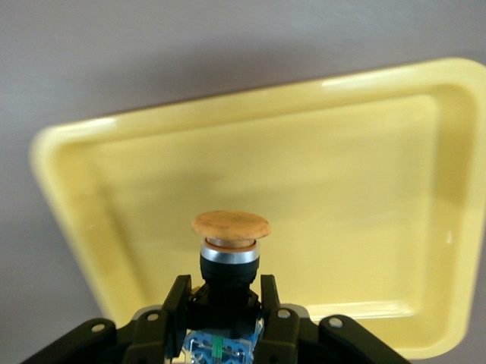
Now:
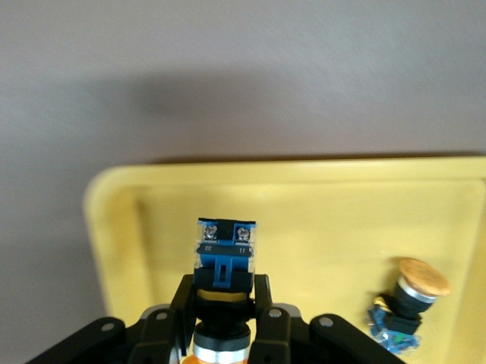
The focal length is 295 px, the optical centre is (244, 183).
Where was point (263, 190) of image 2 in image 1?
[203, 135]
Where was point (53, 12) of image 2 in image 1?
out of view
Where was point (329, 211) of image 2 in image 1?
[272, 149]
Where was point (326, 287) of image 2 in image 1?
[286, 228]
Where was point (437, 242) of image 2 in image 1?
[394, 170]
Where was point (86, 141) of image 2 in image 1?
[37, 109]
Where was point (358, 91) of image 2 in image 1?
[276, 15]
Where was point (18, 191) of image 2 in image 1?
out of view
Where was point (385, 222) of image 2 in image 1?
[333, 154]
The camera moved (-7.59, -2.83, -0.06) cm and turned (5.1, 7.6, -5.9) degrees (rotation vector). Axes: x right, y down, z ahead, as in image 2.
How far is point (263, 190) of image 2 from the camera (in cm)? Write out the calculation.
Same point in image 1: (203, 135)
Lens distortion: small
Corrected for the turn = (203, 135) rotated by (-5.1, -7.6, 5.9) degrees = (167, 155)
Parallax in x = 167 - 263 = -96 px
Pixels from centre = 167 - 244 = -77 px
Depth = (focal length * move right - pixels from centre * move ahead) / parallax = (295 * (-7.59) - (-77) * (-0.06)) / (-96) = (-2239.05 - 4.62) / (-96) = -2243.67 / (-96) = 23.4 cm
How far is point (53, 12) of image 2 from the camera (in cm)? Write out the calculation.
Same point in image 1: out of view, so can't triangulate
Estimated depth: about 19.8 cm
